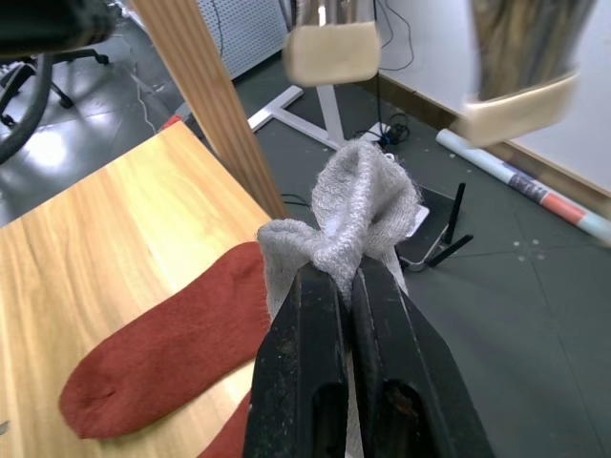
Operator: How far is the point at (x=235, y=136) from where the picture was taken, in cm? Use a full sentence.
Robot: In this image, the depth of the point at (x=235, y=136) is roughly 40.1 cm.
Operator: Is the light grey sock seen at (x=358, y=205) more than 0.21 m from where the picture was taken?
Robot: no
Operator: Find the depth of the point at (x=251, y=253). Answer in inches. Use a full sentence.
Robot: The point at (x=251, y=253) is at a depth of 12.1 in.
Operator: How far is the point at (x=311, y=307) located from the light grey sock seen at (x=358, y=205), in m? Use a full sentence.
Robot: The light grey sock seen at (x=358, y=205) lies at a distance from the point at (x=311, y=307) of about 0.032 m.
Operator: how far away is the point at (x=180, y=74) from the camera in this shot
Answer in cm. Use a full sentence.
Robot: The point at (x=180, y=74) has a depth from the camera of 33.6 cm.
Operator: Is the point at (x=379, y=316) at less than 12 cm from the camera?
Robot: yes
